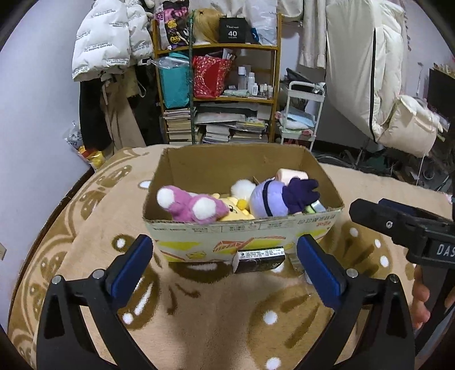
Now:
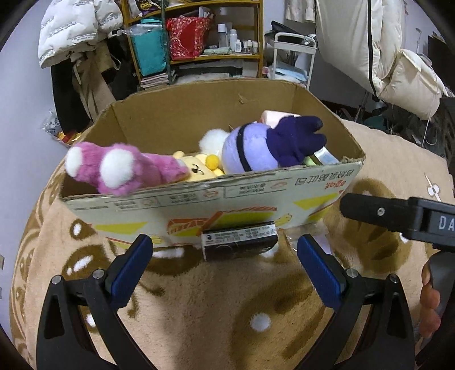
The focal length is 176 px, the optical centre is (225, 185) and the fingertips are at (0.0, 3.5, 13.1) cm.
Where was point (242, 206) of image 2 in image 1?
[266, 235]
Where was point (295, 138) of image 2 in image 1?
[299, 194]
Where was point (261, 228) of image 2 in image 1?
[275, 250]
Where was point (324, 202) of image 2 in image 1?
[316, 235]
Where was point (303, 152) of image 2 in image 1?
[304, 203]
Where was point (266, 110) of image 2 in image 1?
[281, 168]
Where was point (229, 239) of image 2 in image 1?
[255, 256]
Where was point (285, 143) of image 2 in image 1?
[293, 197]
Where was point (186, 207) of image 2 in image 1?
[235, 233]
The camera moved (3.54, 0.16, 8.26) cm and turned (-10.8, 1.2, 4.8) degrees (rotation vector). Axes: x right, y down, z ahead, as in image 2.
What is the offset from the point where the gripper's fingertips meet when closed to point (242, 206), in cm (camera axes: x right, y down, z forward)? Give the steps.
Same point in image 1: (266, 235)
Lens distortion: too large to triangulate
Estimated depth ≈ 12.3 cm
Right of the camera = (x - centre x) × depth / focal length = (242 - 225) × 12.3 / 176 = 1.2 cm
Down from the camera = (y - centre y) × depth / focal length = (206 - 185) × 12.3 / 176 = 1.5 cm
Offset = (right, down, depth) - fingertips = (1.2, 1.5, 12.3) - (0.0, 3.5, 13.1) = (1.2, -2.0, -0.8) cm
Between the fingers? no
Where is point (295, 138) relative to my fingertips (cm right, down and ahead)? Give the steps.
Same point in image 1: (299, 194)
Lens distortion: too large to triangulate
Estimated depth ≈ 12.7 cm
Right of the camera ≈ 5.5 cm
Down from the camera ≈ -3.7 cm
Offset = (right, down, depth) - fingertips = (5.5, -3.7, 12.7) - (0.0, 3.5, 13.1) = (5.5, -7.2, -0.4) cm
Between the fingers? no
